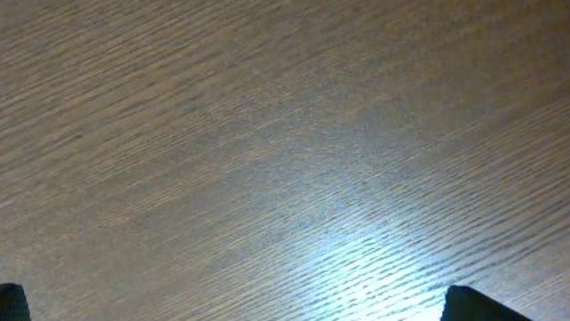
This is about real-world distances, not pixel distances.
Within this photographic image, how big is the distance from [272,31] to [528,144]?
168 millimetres

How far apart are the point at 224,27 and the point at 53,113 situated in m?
0.094

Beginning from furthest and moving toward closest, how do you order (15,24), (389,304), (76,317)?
(389,304)
(76,317)
(15,24)

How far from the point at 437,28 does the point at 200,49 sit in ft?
0.422

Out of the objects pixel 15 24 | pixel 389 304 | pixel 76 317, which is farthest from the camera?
pixel 389 304

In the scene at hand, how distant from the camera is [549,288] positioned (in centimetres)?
30.2

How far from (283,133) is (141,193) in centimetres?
8.1

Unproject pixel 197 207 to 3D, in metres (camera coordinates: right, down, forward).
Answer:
(-0.047, 0.025, 0.228)

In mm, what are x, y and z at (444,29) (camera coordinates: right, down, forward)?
(85, -71, 243)

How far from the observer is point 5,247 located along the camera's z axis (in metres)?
0.205

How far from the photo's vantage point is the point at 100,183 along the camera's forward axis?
0.211 metres

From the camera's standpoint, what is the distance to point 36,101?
0.195m

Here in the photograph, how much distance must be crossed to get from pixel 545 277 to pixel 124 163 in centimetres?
27.1

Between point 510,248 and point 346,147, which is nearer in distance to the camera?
point 346,147

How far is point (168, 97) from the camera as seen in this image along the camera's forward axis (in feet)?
0.694

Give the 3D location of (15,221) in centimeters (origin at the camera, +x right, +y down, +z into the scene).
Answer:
(-13.7, 3.1, 20.4)

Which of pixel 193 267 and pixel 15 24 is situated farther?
pixel 193 267

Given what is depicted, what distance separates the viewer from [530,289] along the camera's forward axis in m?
0.298

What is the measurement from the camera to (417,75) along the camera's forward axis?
0.245m

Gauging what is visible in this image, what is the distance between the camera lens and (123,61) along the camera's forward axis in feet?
0.663

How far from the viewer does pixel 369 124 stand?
24.4cm

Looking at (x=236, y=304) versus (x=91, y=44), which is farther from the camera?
(x=236, y=304)

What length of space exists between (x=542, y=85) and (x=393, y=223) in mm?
117
